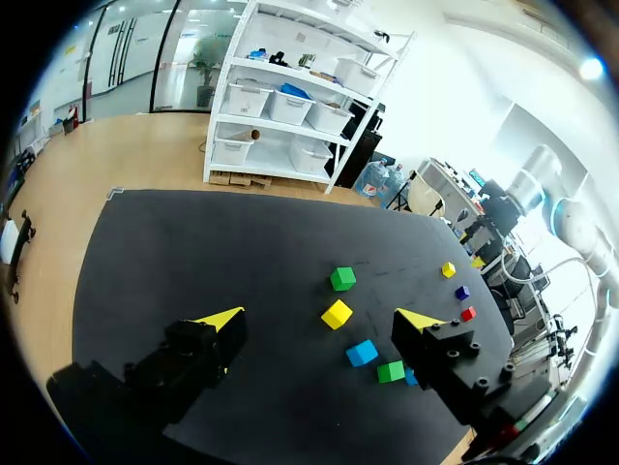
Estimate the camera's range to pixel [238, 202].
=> 0.38 m
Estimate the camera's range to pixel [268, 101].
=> 1.21 m
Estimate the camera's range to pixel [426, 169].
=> 2.67 m
